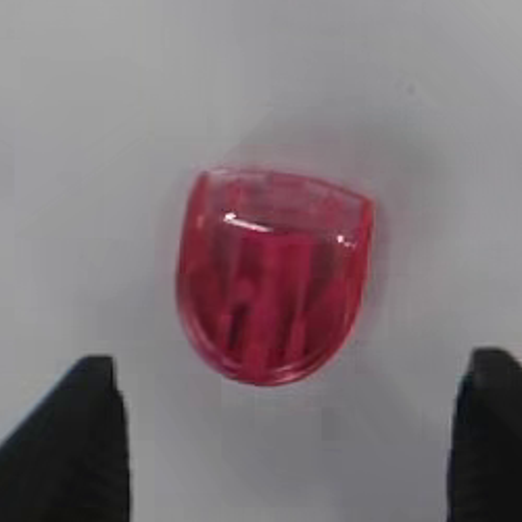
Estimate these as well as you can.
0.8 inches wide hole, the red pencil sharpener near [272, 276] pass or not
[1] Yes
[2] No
2
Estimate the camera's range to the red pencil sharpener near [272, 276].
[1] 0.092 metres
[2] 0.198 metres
2
